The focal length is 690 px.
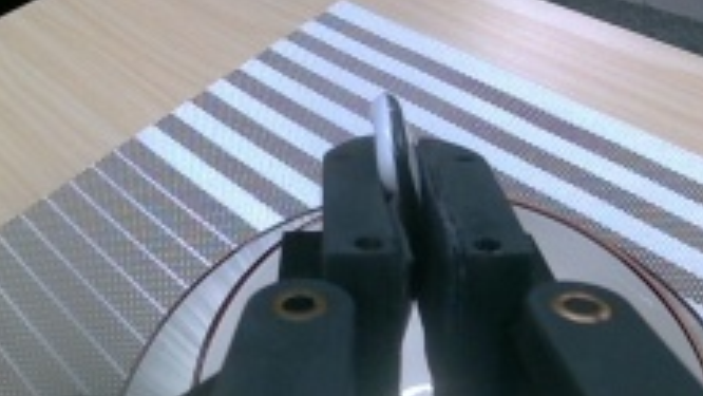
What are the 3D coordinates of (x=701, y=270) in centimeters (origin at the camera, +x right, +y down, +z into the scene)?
(13.0, 2.7, 25.9)

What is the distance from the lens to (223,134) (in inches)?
12.95

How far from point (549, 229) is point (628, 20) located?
56.40 inches

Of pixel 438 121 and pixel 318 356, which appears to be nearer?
pixel 318 356

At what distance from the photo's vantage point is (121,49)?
1.264ft

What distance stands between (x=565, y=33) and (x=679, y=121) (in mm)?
82

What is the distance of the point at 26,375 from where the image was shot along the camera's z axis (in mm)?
250

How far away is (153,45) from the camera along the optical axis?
38.5cm

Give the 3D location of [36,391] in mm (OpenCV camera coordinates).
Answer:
(-112, 68, 246)

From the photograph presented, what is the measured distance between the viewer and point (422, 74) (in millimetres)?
348

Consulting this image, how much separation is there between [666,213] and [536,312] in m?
0.233

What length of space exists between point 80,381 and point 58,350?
0.018m

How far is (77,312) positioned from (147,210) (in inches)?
2.11

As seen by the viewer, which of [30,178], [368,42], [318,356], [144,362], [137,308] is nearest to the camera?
[318,356]

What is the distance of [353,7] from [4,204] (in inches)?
8.40

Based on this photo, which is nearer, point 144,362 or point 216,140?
point 144,362

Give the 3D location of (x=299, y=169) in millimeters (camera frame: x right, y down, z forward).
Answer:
(-24, -13, 310)

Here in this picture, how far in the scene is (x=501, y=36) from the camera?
14.42 inches

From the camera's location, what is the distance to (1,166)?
32.6 cm

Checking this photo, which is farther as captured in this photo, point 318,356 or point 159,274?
point 159,274

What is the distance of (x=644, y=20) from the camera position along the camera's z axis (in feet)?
4.769

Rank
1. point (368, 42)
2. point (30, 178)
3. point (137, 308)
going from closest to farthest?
point (137, 308) < point (30, 178) < point (368, 42)

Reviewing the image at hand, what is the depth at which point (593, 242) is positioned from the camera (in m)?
0.180
